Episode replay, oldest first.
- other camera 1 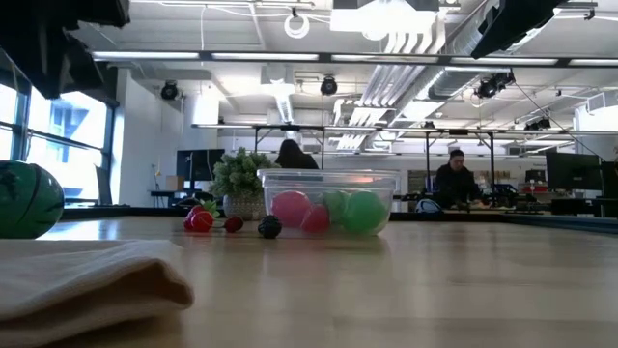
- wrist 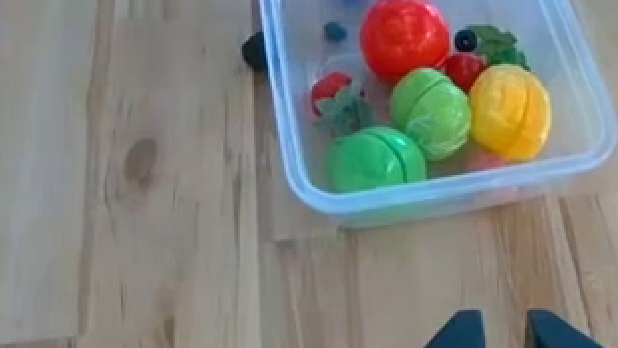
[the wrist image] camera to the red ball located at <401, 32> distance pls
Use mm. Approx. 388 mm
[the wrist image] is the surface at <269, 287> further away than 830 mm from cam No
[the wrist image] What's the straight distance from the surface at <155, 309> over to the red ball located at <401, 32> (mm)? Approx. 212 mm
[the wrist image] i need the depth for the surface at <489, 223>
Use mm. Approx. 382 mm
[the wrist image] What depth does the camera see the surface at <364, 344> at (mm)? Approx. 352 mm
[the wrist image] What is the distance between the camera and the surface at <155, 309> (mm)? Approx. 376 mm
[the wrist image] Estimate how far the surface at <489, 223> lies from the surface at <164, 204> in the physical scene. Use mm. Approx. 198 mm
